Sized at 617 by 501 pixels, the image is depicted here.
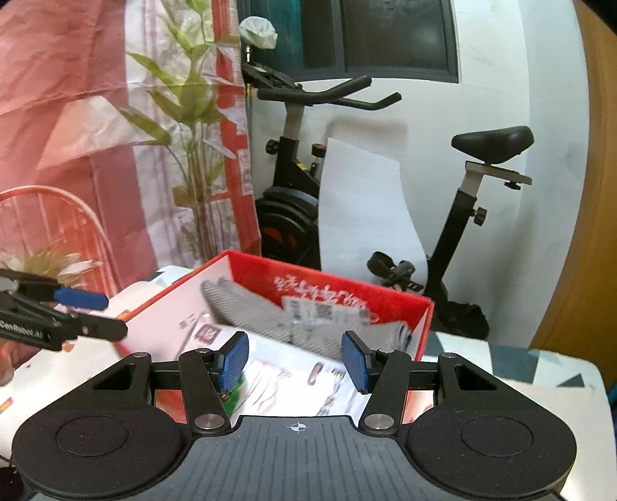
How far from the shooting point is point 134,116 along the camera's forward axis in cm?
49.5

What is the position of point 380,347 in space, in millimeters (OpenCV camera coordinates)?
(87, 79, 276)

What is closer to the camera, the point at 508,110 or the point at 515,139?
the point at 515,139

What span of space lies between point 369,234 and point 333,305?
56.4cm

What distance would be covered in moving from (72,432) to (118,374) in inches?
1.17

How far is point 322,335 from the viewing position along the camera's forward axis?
330mm

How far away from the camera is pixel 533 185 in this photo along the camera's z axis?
0.660 metres

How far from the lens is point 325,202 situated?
88.4cm

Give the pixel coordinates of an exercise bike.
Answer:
[293,216]

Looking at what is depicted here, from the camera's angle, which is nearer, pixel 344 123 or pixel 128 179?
pixel 128 179

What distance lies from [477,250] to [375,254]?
571mm

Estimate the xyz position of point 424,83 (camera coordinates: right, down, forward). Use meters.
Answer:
(0.472, -0.677, 0.810)

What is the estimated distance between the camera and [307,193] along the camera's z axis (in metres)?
0.949

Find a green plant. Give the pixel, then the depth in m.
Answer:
(193,127), 0.649 m

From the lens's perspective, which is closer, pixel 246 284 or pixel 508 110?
pixel 246 284

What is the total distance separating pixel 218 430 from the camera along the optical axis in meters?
0.053

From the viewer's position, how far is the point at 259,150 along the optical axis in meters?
1.050

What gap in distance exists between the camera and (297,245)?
1030mm

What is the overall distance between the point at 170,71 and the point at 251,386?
699 millimetres
